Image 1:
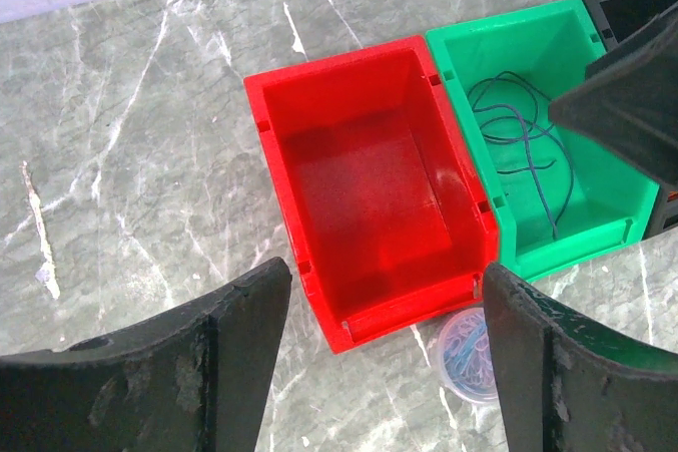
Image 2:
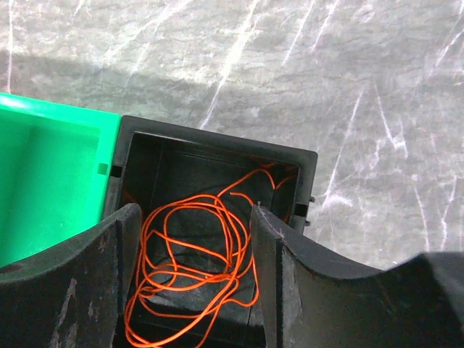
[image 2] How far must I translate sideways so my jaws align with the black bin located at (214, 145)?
0.010 metres right

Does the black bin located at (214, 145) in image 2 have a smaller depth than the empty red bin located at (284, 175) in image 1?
Yes

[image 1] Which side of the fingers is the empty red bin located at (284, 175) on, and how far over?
0.065 metres left

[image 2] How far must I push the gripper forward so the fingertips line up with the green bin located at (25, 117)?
0.086 metres

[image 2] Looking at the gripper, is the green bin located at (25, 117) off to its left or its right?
Left

